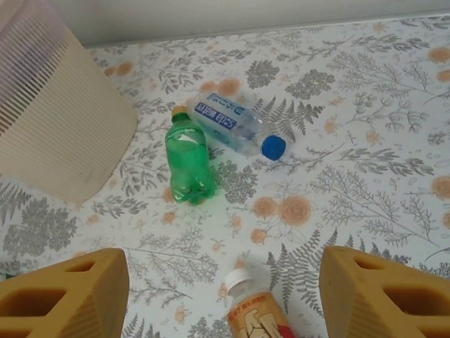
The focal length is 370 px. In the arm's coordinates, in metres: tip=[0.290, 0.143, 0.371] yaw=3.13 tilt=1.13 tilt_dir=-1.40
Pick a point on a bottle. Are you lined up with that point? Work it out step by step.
Bottle: pixel (193, 178)
Going straight down, the gripper lands: below the picture
Error right in the picture ≈ -0.159 m
Error up in the picture ≈ 0.212 m
Picture right, in the arm's axes = (cos(yaw), sin(yaw)) = (cos(3.13), sin(3.13)) = (-1.000, 0.012)
Picture up, in the arm's axes = (-sin(yaw), cos(yaw)) = (-0.012, -1.000)
Move = error right × picture right + error up × picture up = -0.159 × (-1.000, 0.012) + 0.212 × (-0.012, -1.000) = (0.156, -0.214) m
Goal = tip + move = (0.290, 0.143) + (0.156, -0.214) = (0.446, -0.071) m
Length of the move = √(0.156² + (-0.214)²) = 0.265 m
Lined up (within 0.02 m)? 0.265 ≥ 0.02, so no
